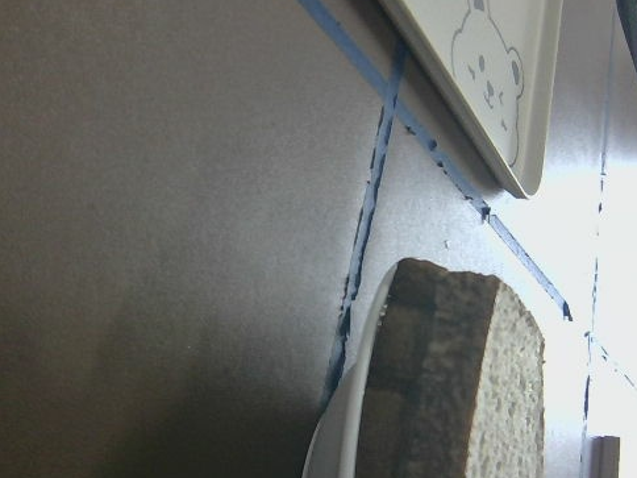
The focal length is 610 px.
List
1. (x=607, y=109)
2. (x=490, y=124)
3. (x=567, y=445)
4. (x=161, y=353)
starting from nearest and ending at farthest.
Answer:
(x=161, y=353)
(x=490, y=124)
(x=567, y=445)
(x=607, y=109)

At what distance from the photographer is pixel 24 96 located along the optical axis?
0.146m

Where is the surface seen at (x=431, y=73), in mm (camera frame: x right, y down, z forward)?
(56, -83, 315)

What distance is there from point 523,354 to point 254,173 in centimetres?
11.0

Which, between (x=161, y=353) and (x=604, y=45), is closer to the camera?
(x=161, y=353)

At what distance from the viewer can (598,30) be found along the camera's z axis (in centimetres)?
65.1

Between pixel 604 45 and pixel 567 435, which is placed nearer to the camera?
pixel 567 435

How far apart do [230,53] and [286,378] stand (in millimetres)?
114

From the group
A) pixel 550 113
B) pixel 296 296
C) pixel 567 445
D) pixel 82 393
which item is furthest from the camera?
pixel 567 445

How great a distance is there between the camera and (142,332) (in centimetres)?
16.9

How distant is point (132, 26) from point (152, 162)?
38mm

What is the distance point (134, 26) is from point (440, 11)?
20.9 centimetres

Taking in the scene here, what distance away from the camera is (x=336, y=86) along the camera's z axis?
255mm

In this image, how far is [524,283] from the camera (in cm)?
43.3

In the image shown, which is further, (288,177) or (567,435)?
(567,435)

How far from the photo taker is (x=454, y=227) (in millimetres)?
344

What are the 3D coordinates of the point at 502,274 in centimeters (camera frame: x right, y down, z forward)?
(11.8, 2.3, 39.9)

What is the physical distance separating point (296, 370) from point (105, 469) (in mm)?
82

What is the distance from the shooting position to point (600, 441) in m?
0.588

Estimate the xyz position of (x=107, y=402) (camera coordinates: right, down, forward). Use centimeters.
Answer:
(-5.6, 4.3, 15.8)

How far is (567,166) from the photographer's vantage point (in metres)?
0.536

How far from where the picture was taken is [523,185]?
0.423 meters

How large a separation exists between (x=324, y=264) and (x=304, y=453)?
0.237 ft
